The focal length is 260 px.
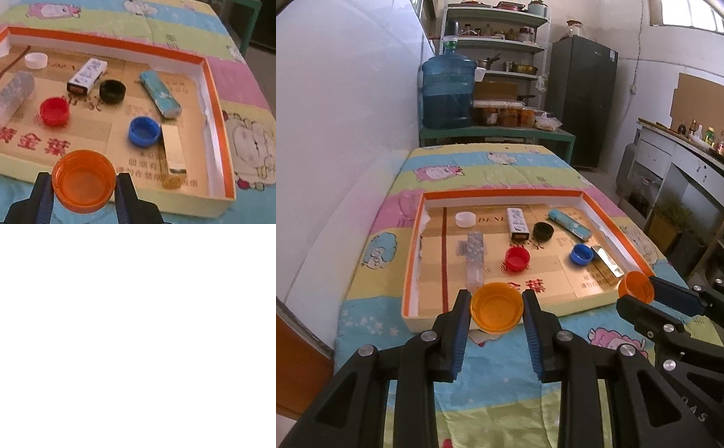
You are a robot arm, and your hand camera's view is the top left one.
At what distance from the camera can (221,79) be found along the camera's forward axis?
1.283ft

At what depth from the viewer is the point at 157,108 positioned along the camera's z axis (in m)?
0.300

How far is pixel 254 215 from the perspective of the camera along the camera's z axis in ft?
0.720

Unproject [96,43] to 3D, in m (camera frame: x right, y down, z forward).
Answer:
(-0.058, -0.098, 0.359)

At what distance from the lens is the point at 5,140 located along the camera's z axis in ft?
0.742

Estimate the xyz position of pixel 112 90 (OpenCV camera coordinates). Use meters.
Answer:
(-0.029, -0.025, 0.293)

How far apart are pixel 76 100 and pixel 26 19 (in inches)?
10.81

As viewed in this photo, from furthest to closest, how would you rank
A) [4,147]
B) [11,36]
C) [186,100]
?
1. [11,36]
2. [186,100]
3. [4,147]

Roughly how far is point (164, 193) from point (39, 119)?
149mm

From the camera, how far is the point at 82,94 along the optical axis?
283 mm

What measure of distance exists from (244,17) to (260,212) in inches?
82.33

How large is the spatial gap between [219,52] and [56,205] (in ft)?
1.328

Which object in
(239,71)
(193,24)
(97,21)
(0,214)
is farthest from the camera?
(193,24)

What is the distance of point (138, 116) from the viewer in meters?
0.284

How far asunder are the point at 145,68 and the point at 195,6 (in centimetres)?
42.5

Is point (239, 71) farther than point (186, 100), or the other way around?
point (239, 71)

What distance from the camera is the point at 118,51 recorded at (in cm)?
36.4

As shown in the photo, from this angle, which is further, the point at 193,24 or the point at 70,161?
the point at 193,24

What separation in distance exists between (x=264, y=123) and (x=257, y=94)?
0.233 feet

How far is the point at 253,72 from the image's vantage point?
5.371 feet

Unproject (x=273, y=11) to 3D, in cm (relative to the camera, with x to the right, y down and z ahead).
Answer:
(112.9, -78.2, 178.0)

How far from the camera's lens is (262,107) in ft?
1.179

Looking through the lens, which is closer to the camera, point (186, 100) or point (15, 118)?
point (15, 118)
